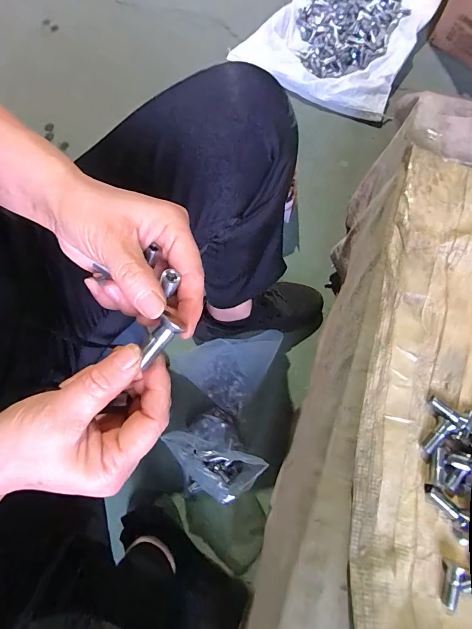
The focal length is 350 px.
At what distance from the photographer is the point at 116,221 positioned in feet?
0.667

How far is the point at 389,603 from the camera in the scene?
0.289 meters

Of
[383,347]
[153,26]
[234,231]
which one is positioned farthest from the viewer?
[153,26]

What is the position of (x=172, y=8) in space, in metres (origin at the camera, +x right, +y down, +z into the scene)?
(-0.185, -0.887, 1.027)

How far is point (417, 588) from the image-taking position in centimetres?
30.5

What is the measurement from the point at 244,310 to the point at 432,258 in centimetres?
28.1

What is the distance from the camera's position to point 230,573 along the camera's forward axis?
57.9 cm

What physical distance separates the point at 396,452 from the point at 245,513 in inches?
14.78

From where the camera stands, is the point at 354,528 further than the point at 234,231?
No

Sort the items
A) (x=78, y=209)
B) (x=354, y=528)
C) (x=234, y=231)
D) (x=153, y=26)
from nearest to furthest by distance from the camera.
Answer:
(x=78, y=209)
(x=354, y=528)
(x=234, y=231)
(x=153, y=26)

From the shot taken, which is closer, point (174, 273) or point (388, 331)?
point (174, 273)

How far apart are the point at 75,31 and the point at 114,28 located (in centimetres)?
13.3

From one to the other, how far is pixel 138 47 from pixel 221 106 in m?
1.092

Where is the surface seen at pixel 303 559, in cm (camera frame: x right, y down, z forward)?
(6.6, 23.9, 34.5)

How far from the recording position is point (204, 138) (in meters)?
0.306

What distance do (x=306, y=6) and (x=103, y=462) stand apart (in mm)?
1149

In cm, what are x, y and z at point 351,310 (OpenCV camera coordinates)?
(14.7, -0.6, 45.0)

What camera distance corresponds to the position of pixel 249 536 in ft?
1.932

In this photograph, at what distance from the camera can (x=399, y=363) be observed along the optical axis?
1.146ft

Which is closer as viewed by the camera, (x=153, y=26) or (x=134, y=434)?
(x=134, y=434)

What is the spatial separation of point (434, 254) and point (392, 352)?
0.116 metres

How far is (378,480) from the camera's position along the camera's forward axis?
12.54 inches

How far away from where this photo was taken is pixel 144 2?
1.049 meters
